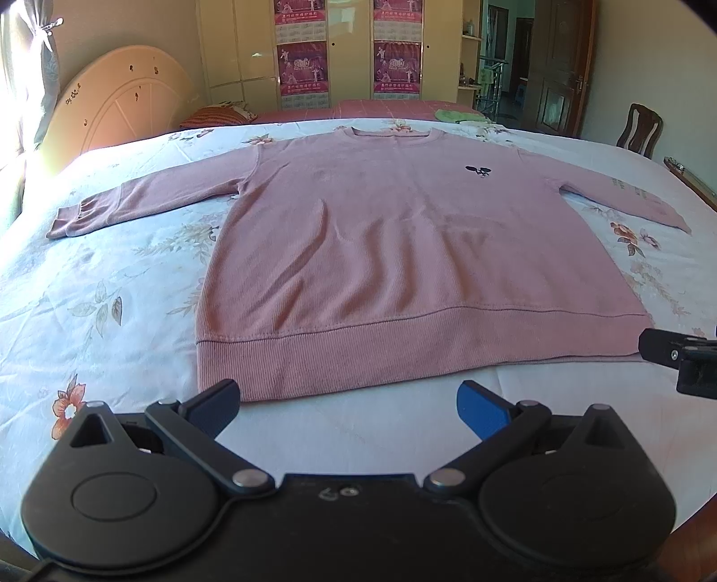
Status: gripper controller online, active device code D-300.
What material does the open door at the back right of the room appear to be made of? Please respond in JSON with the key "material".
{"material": "wood"}
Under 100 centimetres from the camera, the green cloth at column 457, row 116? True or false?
False.
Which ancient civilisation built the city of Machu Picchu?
The Inca civilisation
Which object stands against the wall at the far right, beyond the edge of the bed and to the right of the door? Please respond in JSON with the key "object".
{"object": "chair"}
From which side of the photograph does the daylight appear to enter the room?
The left side
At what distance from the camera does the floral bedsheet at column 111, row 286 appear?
It's 31.5 centimetres away.
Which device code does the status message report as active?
The active device code is D-300.
